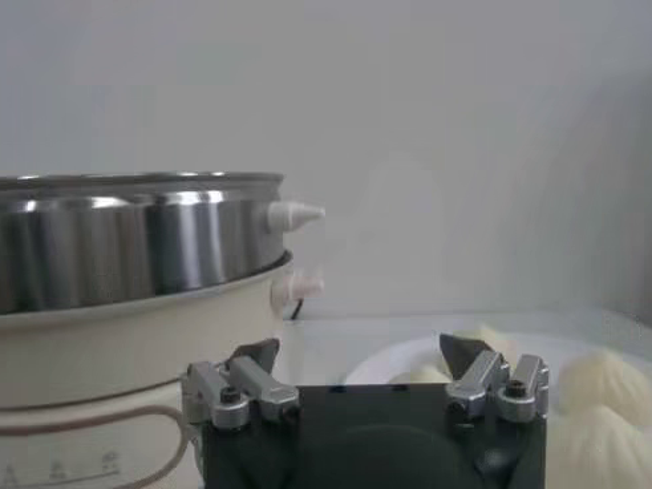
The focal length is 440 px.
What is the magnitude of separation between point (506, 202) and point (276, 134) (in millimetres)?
365

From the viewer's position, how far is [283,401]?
5.70 inches

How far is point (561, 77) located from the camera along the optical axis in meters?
0.645

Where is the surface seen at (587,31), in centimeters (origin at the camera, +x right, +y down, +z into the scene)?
(39.5, -32.1, 63.8)

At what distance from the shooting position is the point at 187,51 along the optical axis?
25.02 inches

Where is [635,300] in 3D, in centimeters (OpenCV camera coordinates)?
(50.2, 9.1, 67.5)

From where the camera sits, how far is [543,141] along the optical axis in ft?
2.142

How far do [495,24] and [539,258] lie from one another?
1.179 feet

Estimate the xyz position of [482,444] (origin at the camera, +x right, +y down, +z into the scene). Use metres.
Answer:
(0.048, 0.061, 0.129)

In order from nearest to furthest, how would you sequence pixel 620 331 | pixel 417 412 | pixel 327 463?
pixel 327 463
pixel 417 412
pixel 620 331

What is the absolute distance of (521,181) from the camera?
0.659 metres

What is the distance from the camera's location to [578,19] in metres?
0.637

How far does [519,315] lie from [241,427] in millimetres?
631

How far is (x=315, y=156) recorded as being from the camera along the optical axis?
662 millimetres

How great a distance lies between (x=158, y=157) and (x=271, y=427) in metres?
0.595

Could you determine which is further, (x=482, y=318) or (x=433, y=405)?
(x=482, y=318)

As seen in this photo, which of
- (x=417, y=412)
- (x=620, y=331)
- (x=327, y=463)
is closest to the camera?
(x=327, y=463)

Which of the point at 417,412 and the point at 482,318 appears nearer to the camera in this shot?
the point at 417,412

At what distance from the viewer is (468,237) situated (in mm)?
669

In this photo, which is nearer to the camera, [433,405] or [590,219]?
[433,405]

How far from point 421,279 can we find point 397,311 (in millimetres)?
64

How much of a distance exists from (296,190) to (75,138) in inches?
12.90

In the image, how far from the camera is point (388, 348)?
1.723 ft
